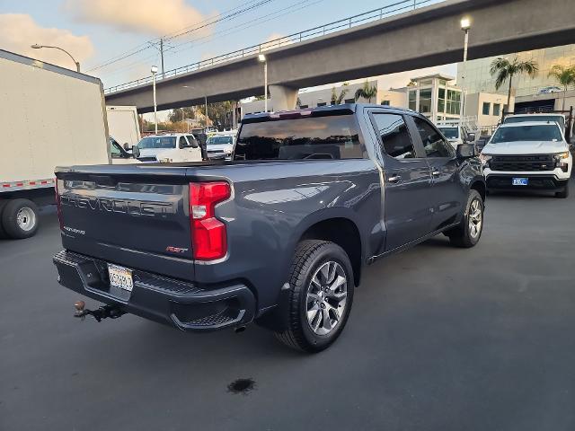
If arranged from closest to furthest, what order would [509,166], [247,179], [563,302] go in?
1. [247,179]
2. [563,302]
3. [509,166]

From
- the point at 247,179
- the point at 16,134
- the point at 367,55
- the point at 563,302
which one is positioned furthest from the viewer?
the point at 367,55

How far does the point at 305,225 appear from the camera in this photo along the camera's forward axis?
2.94 metres

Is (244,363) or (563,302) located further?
(563,302)

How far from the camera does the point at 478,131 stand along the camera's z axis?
30.1 metres

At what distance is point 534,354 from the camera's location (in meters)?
3.12

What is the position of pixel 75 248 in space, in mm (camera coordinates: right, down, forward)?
(-1612, 250, 3207)

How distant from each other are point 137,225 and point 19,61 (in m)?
6.41

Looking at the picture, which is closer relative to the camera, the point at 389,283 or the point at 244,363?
the point at 244,363

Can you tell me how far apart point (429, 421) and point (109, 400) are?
6.49 ft

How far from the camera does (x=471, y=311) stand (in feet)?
12.8

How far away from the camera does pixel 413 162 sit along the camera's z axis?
4.30 m

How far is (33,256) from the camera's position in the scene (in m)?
6.36

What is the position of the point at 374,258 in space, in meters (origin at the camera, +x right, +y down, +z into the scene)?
(0.79, 0.39, 3.84)

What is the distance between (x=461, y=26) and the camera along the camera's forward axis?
21.0 m

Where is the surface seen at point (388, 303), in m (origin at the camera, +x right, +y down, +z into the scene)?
(1.00, 0.87, 4.17)

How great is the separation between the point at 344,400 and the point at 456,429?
0.65 metres

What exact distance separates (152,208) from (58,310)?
95.2 inches

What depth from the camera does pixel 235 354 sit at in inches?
129

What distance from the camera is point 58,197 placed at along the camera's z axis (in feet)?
10.8

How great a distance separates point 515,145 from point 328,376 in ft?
31.2

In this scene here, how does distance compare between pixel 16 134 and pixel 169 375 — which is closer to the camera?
pixel 169 375

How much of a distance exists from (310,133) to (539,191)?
32.8 feet
